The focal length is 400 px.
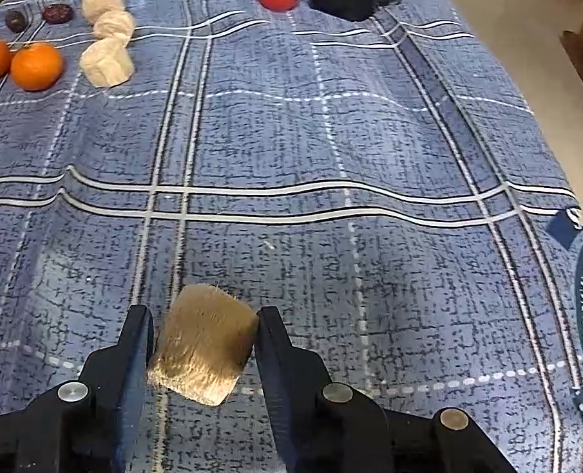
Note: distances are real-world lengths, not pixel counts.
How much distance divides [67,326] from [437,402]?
140mm

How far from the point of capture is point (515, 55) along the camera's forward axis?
1.860m

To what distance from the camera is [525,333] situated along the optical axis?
0.134m

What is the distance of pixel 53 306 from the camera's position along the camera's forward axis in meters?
0.133

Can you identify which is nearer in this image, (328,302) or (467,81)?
(328,302)

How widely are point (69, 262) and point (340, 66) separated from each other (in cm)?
19.1

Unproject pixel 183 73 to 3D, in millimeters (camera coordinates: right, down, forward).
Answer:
(-63, -101, 221)

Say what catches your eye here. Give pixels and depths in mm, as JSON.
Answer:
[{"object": "tan fuzzy fruit", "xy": [201, 343], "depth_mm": 103}, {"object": "blue checked table", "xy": [335, 130], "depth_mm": 205}]

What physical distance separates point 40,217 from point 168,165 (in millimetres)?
67

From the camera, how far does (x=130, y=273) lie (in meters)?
0.150

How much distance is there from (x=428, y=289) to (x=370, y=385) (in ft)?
0.137

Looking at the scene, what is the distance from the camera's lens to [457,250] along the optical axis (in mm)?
159

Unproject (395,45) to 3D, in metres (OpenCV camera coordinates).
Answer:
(0.082, -0.134, 0.257)

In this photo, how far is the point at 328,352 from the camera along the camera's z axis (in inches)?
5.46

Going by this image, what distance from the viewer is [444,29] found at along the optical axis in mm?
257

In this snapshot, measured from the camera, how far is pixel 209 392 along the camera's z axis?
0.105 m

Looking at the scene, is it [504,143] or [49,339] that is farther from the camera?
[504,143]

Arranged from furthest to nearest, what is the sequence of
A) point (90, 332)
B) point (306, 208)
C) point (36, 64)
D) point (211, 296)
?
point (36, 64) > point (306, 208) > point (90, 332) > point (211, 296)
